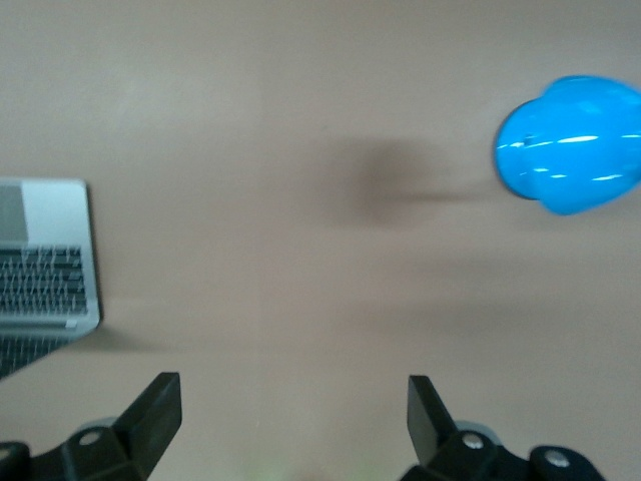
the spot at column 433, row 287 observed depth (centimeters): 58.1
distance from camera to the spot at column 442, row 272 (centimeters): 57.7
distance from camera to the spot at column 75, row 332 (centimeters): 56.4
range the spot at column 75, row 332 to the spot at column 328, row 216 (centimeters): 40.7
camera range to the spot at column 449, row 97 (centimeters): 52.8
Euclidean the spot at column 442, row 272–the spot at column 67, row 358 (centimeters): 58.2
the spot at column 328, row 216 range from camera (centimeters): 55.5
